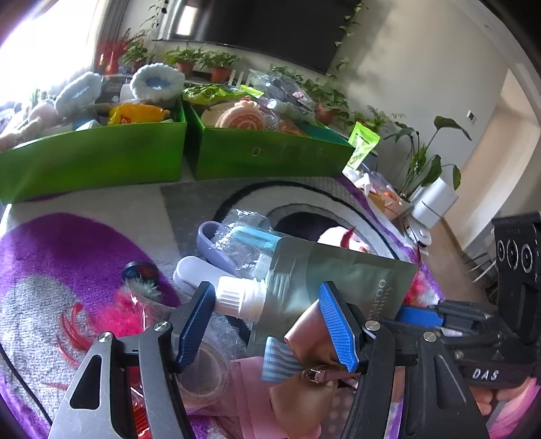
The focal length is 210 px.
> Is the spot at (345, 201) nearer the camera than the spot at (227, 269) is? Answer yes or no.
No
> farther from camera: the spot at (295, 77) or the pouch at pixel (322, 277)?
The spot at (295, 77)
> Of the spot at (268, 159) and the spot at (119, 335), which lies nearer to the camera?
The spot at (119, 335)
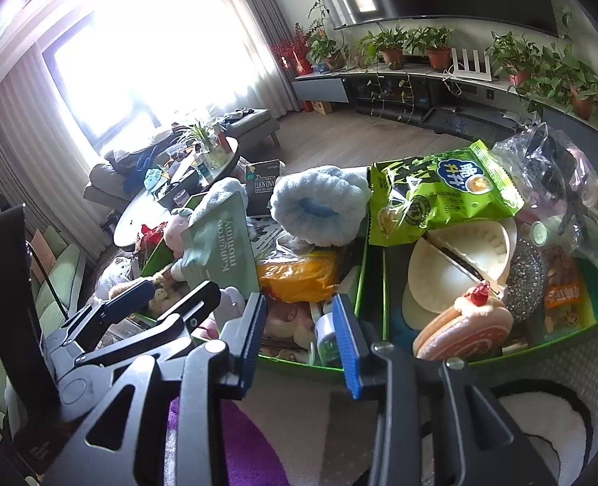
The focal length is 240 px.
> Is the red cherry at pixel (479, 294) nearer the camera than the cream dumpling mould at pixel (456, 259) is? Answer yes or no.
Yes
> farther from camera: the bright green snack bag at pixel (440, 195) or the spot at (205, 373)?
The bright green snack bag at pixel (440, 195)
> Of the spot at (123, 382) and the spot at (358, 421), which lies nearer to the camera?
The spot at (123, 382)
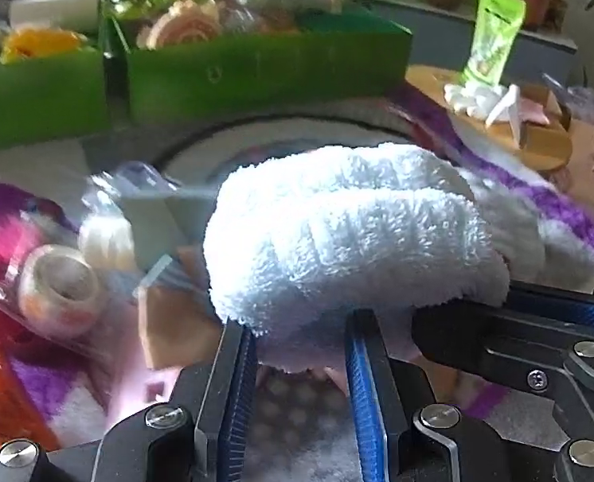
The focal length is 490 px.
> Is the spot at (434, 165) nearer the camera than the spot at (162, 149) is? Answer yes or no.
Yes
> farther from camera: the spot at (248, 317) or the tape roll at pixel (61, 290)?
The tape roll at pixel (61, 290)
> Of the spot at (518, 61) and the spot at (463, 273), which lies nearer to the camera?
The spot at (463, 273)
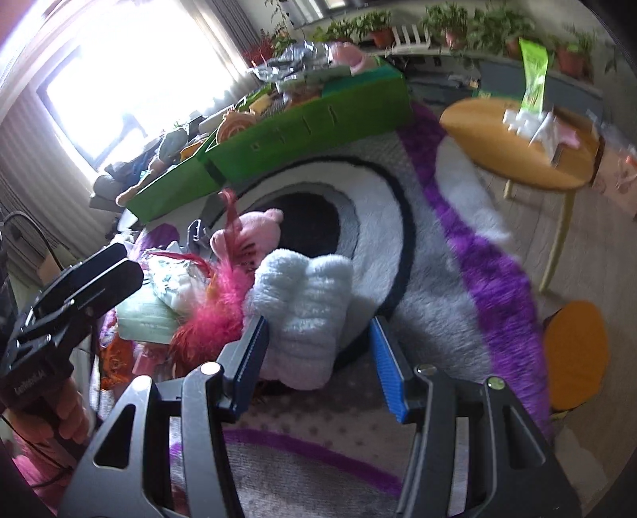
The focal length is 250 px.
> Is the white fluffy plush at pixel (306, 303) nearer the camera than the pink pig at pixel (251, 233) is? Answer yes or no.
Yes
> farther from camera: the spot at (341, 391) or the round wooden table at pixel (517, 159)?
The round wooden table at pixel (517, 159)
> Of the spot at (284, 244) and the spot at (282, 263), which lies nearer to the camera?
The spot at (282, 263)
